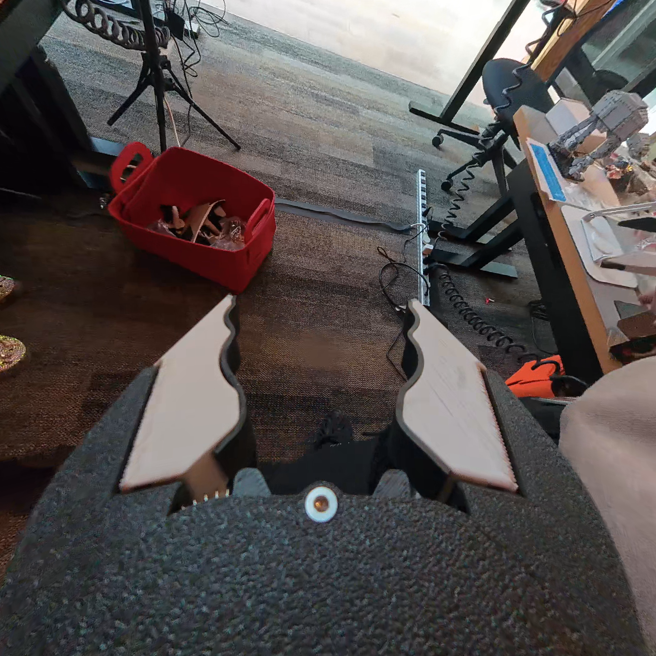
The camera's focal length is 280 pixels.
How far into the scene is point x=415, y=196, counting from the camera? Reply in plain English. It's 1.61 meters away.
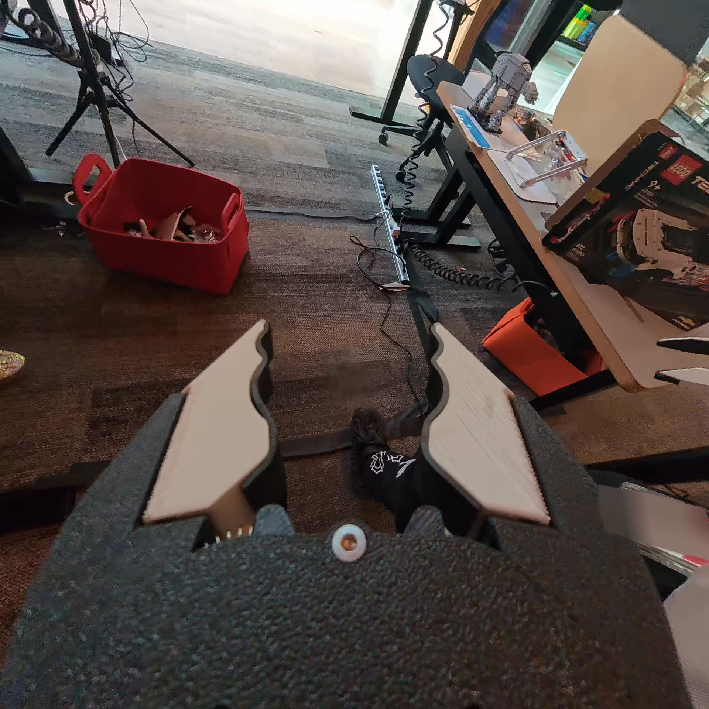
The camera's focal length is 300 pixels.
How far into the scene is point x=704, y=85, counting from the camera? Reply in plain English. It's 3.40 meters away.
